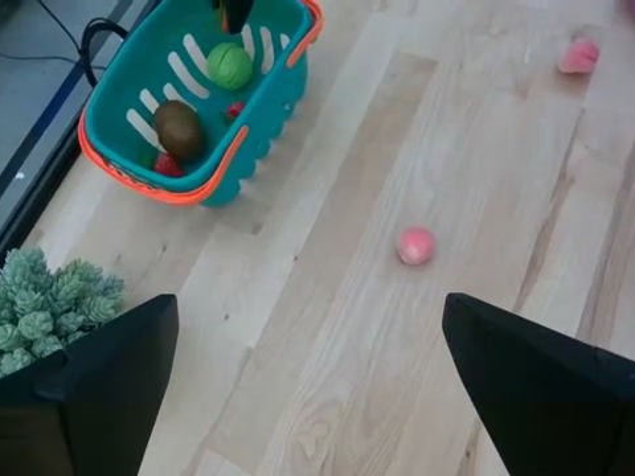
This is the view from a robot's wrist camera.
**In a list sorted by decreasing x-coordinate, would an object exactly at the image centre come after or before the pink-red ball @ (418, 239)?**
after

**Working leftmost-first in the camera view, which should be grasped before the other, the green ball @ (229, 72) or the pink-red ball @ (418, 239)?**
the green ball

